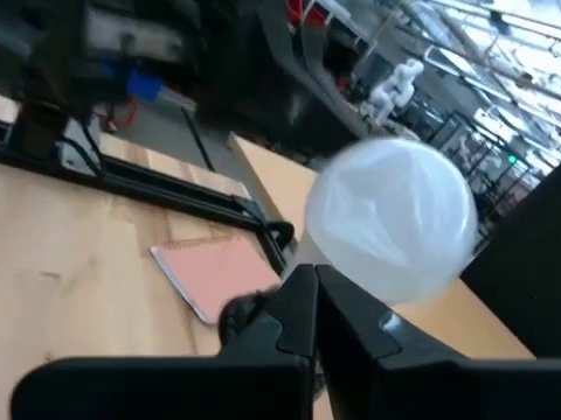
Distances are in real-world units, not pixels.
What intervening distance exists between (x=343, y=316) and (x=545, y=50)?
5750 mm

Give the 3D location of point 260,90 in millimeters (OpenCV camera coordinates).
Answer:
(-9, -53, 166)

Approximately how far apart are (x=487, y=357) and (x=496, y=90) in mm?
5247

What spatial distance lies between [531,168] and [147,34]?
5.602 meters

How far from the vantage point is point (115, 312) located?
0.380 m

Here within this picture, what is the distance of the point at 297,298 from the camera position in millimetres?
81

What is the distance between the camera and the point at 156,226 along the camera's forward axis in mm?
534

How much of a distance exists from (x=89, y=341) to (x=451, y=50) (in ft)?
19.264

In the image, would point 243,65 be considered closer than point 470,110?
Yes

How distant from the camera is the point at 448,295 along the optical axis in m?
0.978

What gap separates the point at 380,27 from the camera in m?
4.869

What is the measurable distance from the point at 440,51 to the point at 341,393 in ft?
19.580

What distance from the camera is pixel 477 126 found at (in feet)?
16.576

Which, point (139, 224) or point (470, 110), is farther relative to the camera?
point (470, 110)

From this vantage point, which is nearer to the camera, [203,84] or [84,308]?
[203,84]

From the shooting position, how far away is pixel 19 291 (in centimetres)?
33.9

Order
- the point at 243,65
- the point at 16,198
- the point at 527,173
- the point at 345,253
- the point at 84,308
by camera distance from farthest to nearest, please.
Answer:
the point at 527,173, the point at 16,198, the point at 84,308, the point at 243,65, the point at 345,253

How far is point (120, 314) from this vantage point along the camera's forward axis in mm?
382

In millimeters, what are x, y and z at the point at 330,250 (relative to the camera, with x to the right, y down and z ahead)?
(16, 13, 122)

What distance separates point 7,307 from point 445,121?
217.70 inches

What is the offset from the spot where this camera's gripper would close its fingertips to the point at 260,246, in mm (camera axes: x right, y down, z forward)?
(-44, 44, 536)

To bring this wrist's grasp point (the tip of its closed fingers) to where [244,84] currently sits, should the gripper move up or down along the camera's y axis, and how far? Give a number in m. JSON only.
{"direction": "up", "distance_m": 0.075}

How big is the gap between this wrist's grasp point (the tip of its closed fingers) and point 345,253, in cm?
1.8

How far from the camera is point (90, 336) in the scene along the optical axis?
1.125 ft

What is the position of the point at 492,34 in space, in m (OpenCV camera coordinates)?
(2.713, -2.250, 4.828)

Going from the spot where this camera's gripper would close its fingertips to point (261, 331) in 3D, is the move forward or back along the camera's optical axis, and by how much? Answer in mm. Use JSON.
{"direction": "back", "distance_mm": 44}

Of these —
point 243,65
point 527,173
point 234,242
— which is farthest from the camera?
point 527,173
